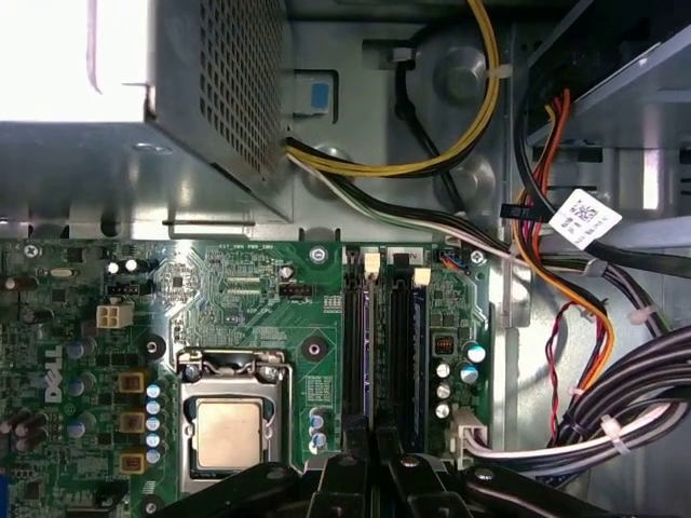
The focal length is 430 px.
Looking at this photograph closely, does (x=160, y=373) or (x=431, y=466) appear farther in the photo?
(x=160, y=373)

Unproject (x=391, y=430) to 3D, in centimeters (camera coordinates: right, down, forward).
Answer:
(1.5, 5.3, 13.6)

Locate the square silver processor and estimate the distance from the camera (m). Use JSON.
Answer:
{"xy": [229, 431], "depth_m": 0.190}

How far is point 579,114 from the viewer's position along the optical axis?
0.159m

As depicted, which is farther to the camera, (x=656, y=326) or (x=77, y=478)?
(x=77, y=478)

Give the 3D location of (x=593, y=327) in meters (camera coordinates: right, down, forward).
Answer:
(0.124, 0.032, 0.211)

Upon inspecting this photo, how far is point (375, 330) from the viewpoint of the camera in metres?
0.191

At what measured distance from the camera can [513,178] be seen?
0.202 meters

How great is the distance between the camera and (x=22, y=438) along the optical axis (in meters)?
0.193

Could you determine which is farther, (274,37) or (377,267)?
(377,267)

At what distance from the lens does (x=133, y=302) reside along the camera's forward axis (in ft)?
0.642

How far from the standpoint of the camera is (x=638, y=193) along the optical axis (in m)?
0.202

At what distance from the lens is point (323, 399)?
7.69 inches

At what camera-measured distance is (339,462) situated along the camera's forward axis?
109 mm

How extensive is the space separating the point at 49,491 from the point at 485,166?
0.833 ft

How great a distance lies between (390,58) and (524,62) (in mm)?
63

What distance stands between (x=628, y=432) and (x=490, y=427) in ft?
0.235

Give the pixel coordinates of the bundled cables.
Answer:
[626, 399]

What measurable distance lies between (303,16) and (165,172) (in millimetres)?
153
